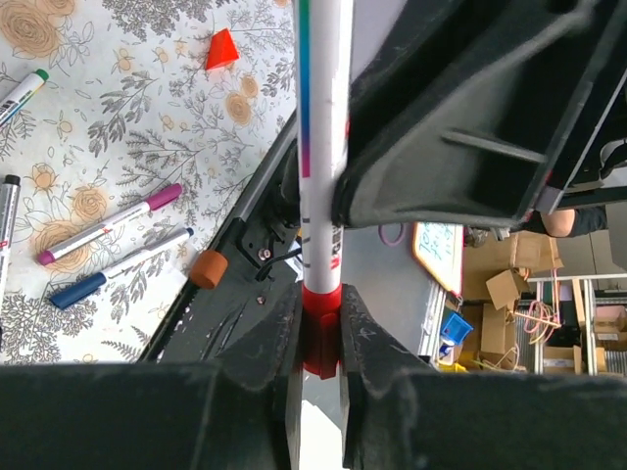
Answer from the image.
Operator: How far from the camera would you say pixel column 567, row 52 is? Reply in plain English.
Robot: Pixel column 567, row 52 sits 11.6 cm from the camera.
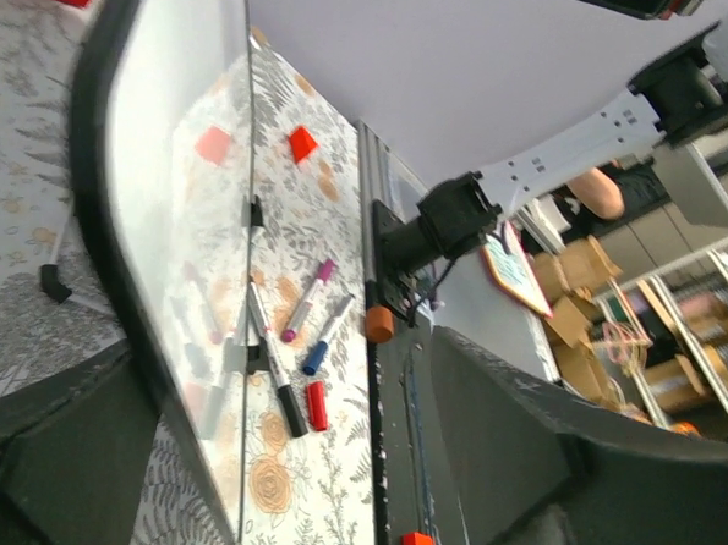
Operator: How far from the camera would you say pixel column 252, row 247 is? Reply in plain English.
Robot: Pixel column 252, row 247 sits 48.6 cm from the camera.
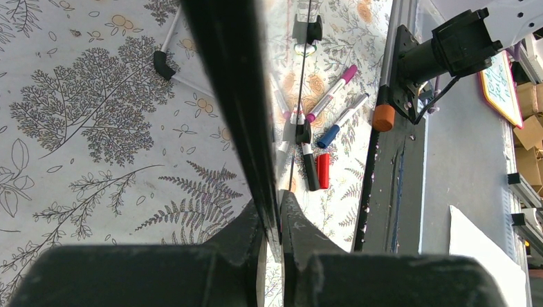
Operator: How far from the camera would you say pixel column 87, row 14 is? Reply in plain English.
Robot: Pixel column 87, row 14 sits 24.0 cm from the camera.
